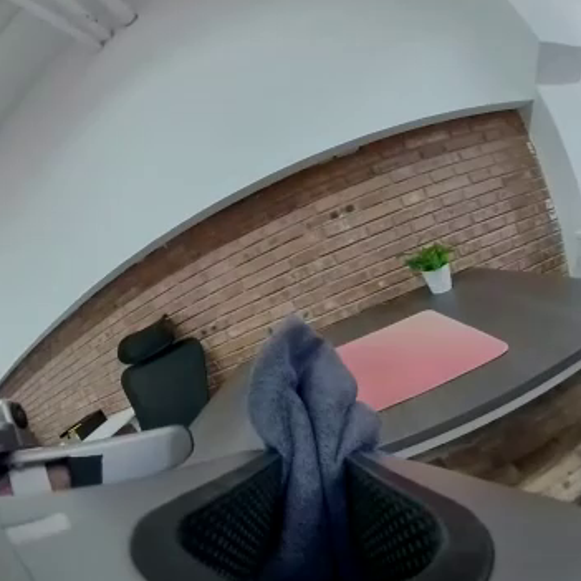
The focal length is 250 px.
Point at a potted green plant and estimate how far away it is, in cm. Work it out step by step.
Location: (432, 259)
Edges: (421, 248), (451, 282)
Size in pixels = √((451 − 421)² + (282 − 248)²) = 45 px
Physical size ≈ 16.8 cm
Distance = focal length × physical size ÷ size in pixels = 250 × 16.8 ÷ 45 = 93.3 cm
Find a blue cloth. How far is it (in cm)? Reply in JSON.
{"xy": [307, 416], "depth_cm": 11.0}
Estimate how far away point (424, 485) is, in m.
0.071
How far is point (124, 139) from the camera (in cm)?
81.3
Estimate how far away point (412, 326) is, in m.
0.710
